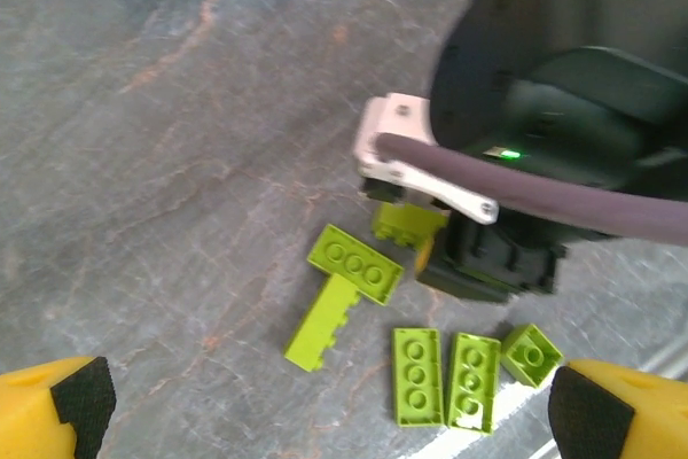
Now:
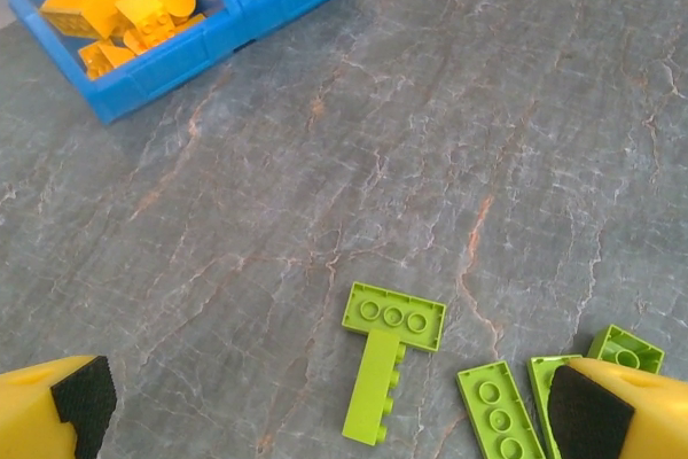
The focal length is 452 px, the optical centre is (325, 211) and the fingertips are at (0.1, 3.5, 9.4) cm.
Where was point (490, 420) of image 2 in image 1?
[408, 373]
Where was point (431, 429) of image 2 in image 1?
[358, 367]
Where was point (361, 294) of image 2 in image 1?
[332, 236]
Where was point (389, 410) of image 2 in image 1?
[330, 346]
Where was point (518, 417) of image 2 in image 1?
[432, 376]
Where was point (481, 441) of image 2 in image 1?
[396, 387]
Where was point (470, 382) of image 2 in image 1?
[403, 338]
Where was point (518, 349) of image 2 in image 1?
[450, 321]
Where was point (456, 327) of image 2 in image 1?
[405, 288]
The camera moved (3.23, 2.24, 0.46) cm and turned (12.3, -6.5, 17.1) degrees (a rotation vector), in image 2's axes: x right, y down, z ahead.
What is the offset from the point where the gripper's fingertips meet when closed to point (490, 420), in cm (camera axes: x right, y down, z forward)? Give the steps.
In image 1: (408, 373)
Lens distortion: small
Corrected for the turn = (408, 373) rotated by (-12.3, 6.5, -17.1) degrees = (540, 454)
Disparity in x = 540 - 490 = 50 px
Pixels from centre = 540 - 325 = 215 px
Depth = (focal length * move right - pixels from centre * move ahead) / disparity = (452 * 3.23 - 215 * 0.46) / 50 = (1459.96 - 98.9) / 50 = 1361.06 / 50 = 27.2 cm
Right of the camera = (x - centre x) * depth / focal length = (490 - 325) * 27.2 / 452 = 9.9 cm
Down from the camera = (y - centre y) * depth / focal length = (420 - 211) * 27.2 / 452 = 12.6 cm
Offset = (right, down, depth) - fingertips = (9.9, 12.6, 27.2) - (0.1, 3.5, 9.4) = (9.8, 9.1, 17.8) cm
Would the fingertips close on that exact spot? no
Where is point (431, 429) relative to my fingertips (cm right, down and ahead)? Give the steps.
In image 1: (358, 367)
Lens distortion: small
Corrected for the turn = (358, 367) rotated by (-12.3, 6.5, -17.1) degrees = (482, 462)
Disparity in x = 482 - 431 = 51 px
Pixels from centre = 482 - 325 = 157 px
Depth = (focal length * move right - pixels from centre * move ahead) / disparity = (452 * 3.23 - 157 * 0.46) / 51 = (1459.96 - 72.22) / 51 = 1387.74 / 51 = 27.2 cm
Right of the camera: about 6.5 cm
Down from the camera: about 13.3 cm
Offset = (right, down, depth) - fingertips = (6.5, 13.3, 27.2) - (0.1, 3.5, 9.4) = (6.4, 9.8, 17.8) cm
Would the fingertips close on that exact spot? no
